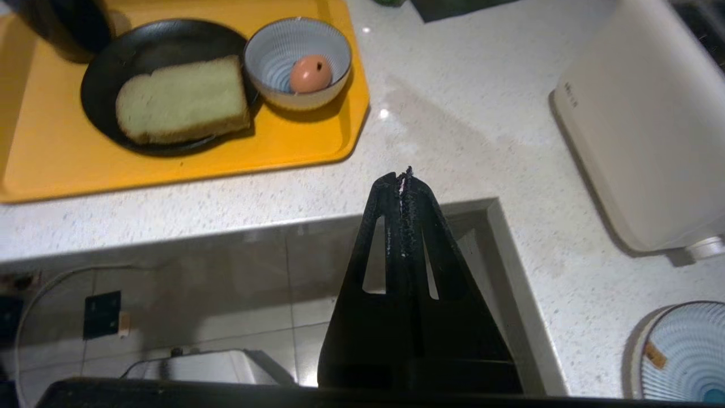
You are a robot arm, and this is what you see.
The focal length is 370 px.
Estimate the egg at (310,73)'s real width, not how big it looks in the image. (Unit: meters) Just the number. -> 0.046
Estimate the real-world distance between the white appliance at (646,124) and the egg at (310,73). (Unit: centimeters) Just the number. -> 33.5
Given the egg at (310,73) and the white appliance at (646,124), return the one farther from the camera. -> egg
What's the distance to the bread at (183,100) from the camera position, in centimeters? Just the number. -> 39.8
